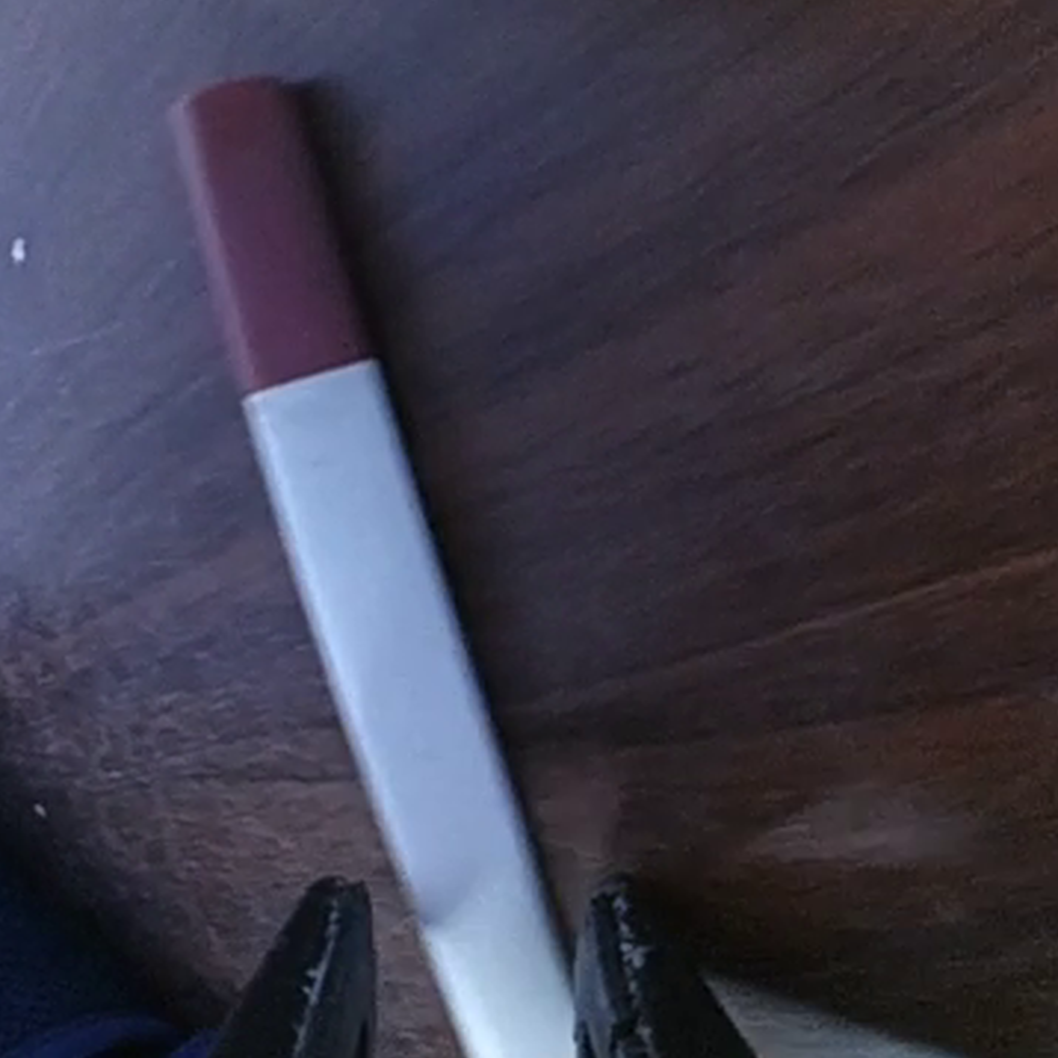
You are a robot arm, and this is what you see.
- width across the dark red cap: 1.2 cm
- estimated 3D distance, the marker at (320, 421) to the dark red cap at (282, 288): 1.3 cm
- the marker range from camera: 9.4 cm
